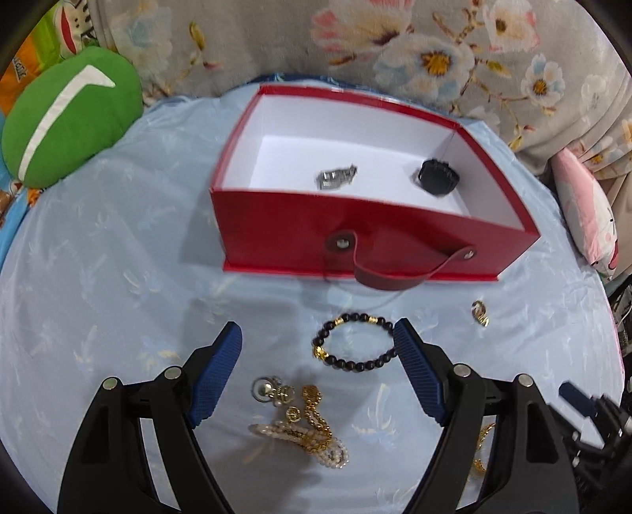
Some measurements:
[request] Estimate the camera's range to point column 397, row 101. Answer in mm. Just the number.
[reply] 397
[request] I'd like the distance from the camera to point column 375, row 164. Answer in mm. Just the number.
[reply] 337
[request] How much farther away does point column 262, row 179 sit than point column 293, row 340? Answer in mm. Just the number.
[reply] 101
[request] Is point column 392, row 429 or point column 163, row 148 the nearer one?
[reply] point column 392, row 429
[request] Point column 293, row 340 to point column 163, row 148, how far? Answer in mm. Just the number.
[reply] 341
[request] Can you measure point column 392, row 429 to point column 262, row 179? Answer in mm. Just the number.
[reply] 295
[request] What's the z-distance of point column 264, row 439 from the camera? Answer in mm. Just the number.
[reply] 135
